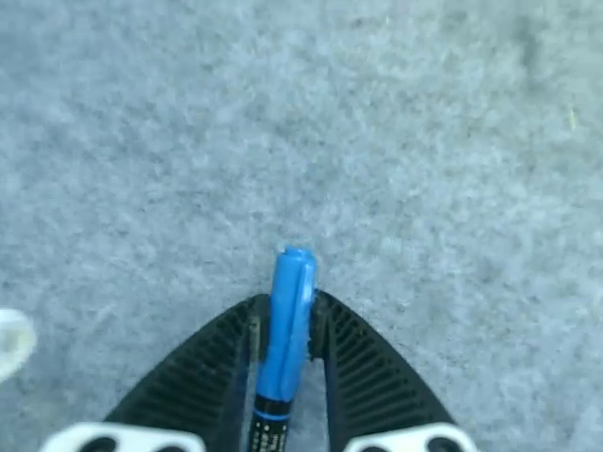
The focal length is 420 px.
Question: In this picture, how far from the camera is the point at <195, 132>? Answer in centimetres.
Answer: 14.2

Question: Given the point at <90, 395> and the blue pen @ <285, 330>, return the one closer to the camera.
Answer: blue pen @ <285, 330>

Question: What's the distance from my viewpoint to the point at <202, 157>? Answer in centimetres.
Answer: 14.3

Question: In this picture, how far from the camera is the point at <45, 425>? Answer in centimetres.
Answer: 16.0

